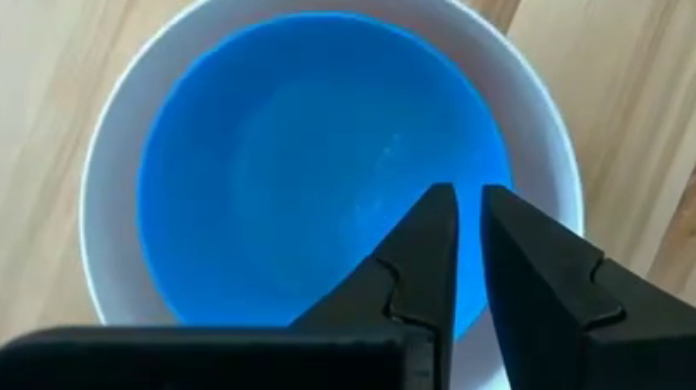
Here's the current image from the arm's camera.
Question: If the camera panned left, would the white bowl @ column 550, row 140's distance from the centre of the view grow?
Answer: yes

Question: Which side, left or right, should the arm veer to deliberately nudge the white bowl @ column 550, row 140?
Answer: right

